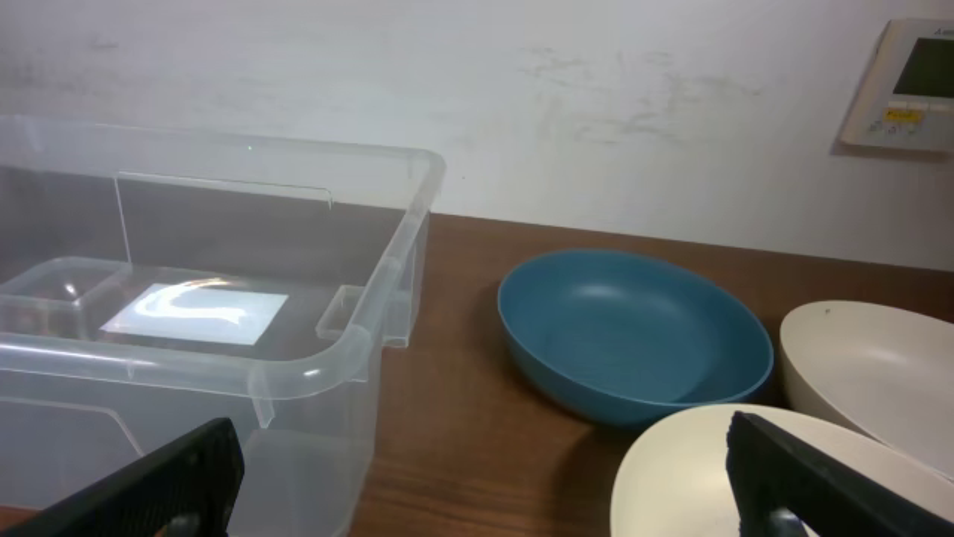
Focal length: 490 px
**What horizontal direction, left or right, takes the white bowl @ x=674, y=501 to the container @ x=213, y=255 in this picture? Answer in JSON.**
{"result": "left"}

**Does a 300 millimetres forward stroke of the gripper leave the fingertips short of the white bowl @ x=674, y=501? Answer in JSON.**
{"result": false}

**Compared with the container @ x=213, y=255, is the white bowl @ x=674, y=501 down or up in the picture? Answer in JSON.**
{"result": "down"}

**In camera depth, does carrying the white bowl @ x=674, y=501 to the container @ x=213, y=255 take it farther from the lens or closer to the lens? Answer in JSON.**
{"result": "farther"}

